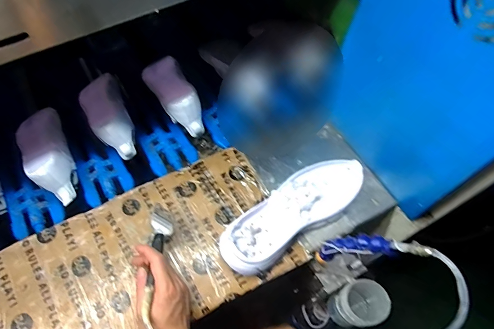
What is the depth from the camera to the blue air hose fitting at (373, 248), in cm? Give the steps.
Opposite edges: (317, 254), (427, 248)
Real span across the view ≈ 15.6 cm
Span in pixels = √((427 − 317)² + (254 − 248)²) = 110 px
Focal length ≈ 360 px
Depth = focal length × real span / span in pixels = 360 × 15.6 / 110 = 51.1 cm
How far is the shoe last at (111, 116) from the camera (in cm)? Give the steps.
Opposite edges: (93, 80), (127, 160)
Real span across the view ≈ 17.4 cm
Span in pixels = √((127 − 93)² + (160 − 80)²) = 87 px
Depth = focal length × real span / span in pixels = 360 × 17.4 / 87 = 72.0 cm
